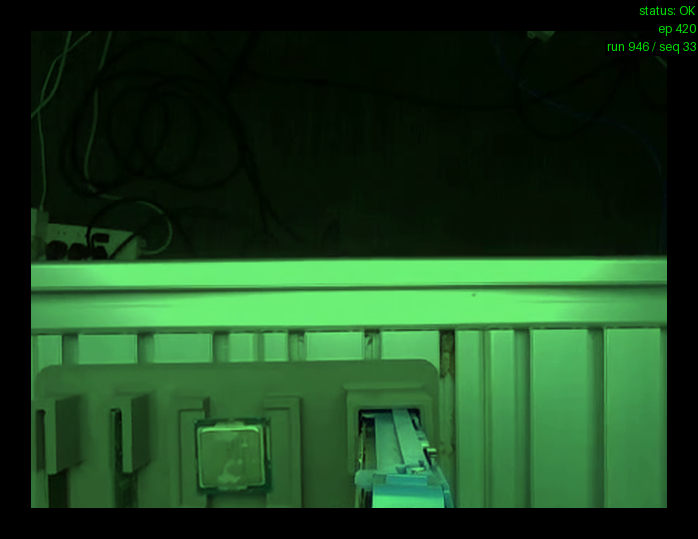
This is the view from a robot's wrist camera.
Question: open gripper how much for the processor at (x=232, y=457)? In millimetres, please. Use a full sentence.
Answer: From the image, the width of the processor at (x=232, y=457) is estimated at 36mm.

